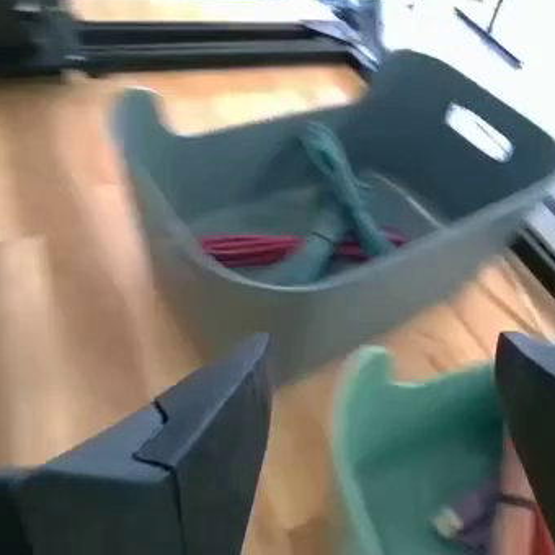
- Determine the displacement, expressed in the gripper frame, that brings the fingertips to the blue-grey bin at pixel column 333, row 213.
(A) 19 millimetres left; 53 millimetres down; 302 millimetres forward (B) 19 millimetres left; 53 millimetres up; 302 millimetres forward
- (A) 19 millimetres left; 53 millimetres down; 302 millimetres forward
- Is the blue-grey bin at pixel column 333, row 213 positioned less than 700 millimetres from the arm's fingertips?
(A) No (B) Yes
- (B) Yes
